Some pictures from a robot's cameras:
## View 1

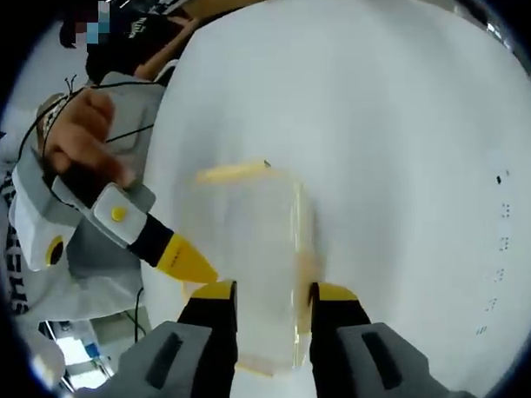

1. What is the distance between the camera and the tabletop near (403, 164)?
approximately 15.3 centimeters
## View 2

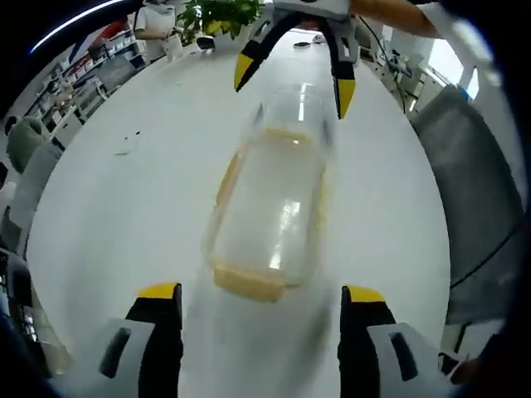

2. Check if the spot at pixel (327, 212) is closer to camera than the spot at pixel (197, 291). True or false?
false
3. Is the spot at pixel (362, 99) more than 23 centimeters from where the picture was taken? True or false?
true
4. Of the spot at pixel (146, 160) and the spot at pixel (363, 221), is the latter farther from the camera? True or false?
false
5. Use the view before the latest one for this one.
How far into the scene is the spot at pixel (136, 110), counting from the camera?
approximately 29.7 centimeters
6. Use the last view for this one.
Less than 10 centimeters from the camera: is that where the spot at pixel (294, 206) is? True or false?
false
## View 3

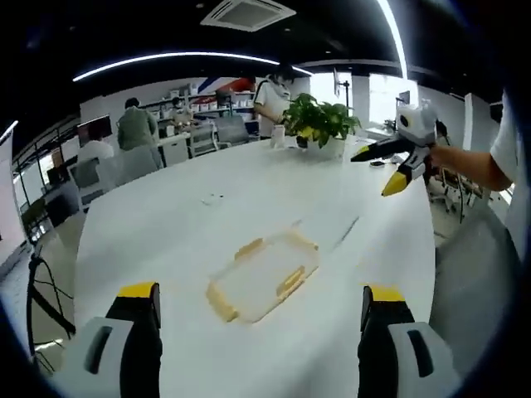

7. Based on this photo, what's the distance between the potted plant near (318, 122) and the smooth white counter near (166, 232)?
approximately 74.3 centimeters
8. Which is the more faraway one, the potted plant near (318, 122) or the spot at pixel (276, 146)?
the spot at pixel (276, 146)
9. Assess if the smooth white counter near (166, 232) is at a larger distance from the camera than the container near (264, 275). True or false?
true
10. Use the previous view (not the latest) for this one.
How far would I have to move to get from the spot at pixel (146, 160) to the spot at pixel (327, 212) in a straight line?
approximately 27.8 centimeters
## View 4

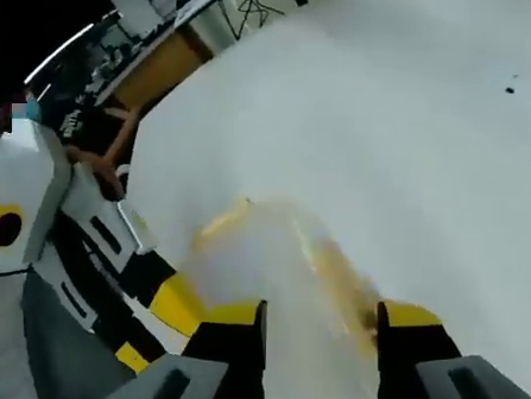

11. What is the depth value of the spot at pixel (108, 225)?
approximately 11.7 centimeters
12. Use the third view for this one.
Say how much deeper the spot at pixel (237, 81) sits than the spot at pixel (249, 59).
approximately 107.5 centimeters
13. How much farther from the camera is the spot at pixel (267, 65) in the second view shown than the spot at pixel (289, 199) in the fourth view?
13.9 centimeters
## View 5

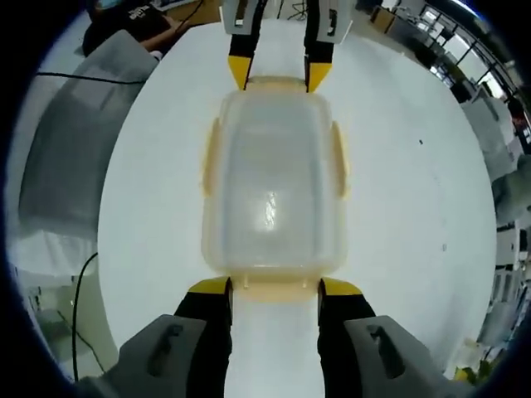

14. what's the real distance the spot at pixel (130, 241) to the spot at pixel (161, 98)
approximately 25.8 centimeters
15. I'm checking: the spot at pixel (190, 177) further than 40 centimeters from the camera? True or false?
false
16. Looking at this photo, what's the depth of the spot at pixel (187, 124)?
approximately 22.8 centimeters
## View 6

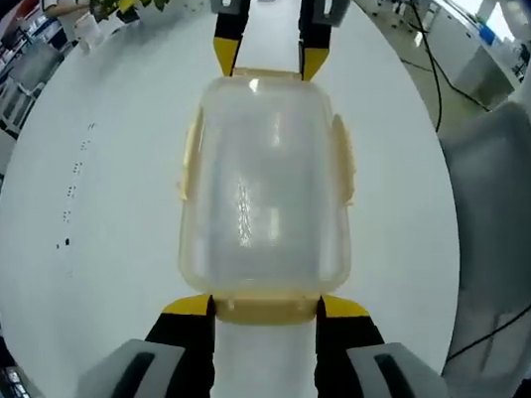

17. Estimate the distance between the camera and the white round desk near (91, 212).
approximately 23.2 centimeters
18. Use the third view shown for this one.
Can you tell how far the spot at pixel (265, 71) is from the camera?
approximately 497.7 centimeters
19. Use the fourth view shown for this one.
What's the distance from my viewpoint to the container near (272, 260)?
approximately 23.4 centimeters
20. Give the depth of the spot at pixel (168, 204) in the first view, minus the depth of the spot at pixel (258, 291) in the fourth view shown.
4.8 centimeters
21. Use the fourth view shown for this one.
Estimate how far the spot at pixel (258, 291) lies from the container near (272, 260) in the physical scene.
approximately 3.3 centimeters
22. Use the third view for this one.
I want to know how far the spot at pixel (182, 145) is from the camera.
approximately 275.0 centimeters
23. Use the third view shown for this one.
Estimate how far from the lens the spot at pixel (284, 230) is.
approximately 37.8 centimeters
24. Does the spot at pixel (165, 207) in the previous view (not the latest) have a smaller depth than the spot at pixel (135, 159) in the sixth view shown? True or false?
true
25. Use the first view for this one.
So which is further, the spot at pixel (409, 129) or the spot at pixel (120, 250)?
the spot at pixel (120, 250)
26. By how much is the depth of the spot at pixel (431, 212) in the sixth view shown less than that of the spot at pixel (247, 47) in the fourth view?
25.5 centimeters
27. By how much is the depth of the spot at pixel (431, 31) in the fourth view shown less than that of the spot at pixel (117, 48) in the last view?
11.8 centimeters
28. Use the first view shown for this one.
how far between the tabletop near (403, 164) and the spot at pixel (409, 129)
approximately 4.6 centimeters
